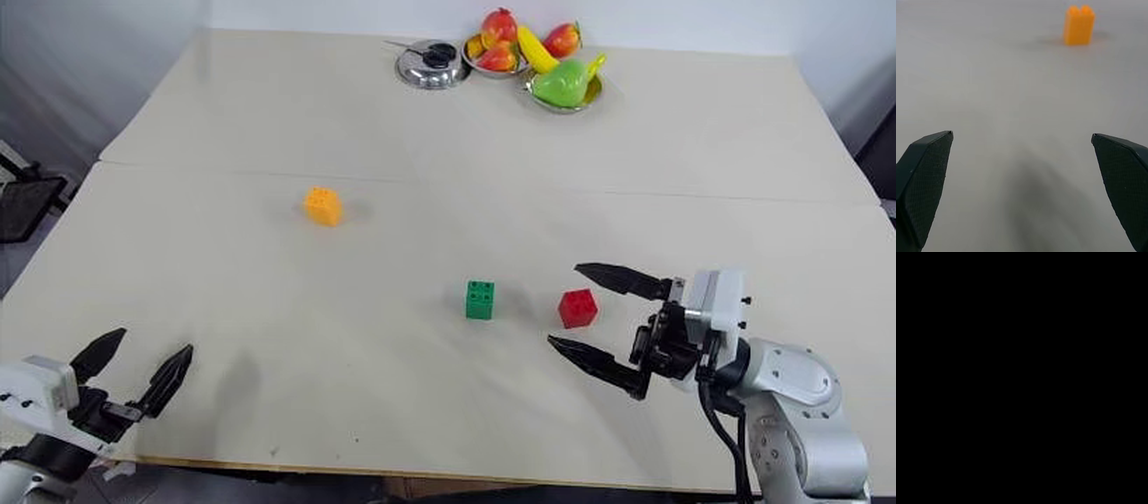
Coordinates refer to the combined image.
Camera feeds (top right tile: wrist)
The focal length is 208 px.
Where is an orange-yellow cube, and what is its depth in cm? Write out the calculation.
Pixel: (1079, 25)
Opposite edges: (1064, 24), (1093, 26)
Size in pixels = sqrt((1093 - 1064)**2 + (26 - 24)**2) = 29 px
True size ~ 3.7 cm
Distance from the camera = focal length * true size / size in pixels = 208 * 3.7 / 29 = 26.5 cm
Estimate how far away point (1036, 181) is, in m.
0.126
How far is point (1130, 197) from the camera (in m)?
0.072
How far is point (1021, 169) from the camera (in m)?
0.133
